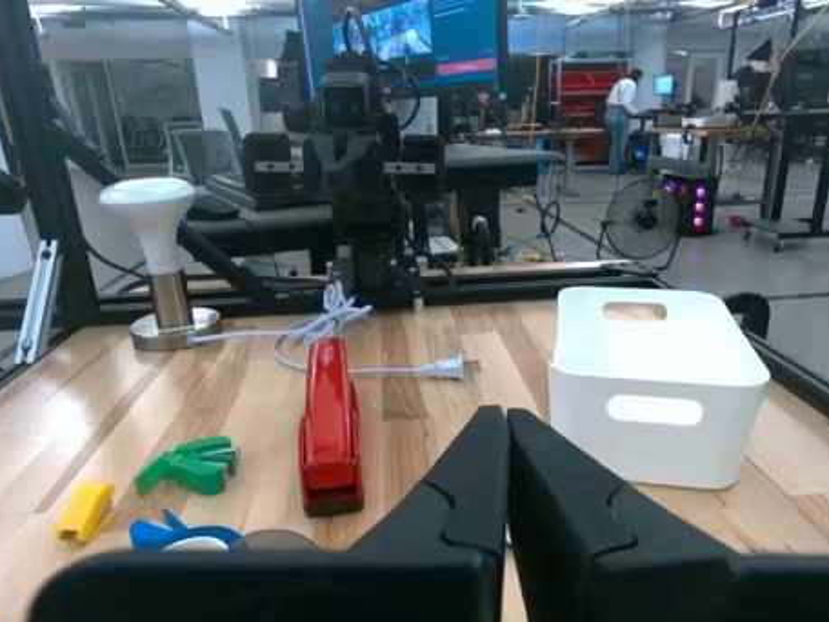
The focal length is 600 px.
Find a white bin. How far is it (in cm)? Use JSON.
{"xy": [657, 381], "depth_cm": 37.7}
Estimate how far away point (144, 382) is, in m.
0.57
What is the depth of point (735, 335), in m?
0.43
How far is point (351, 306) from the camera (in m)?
0.69
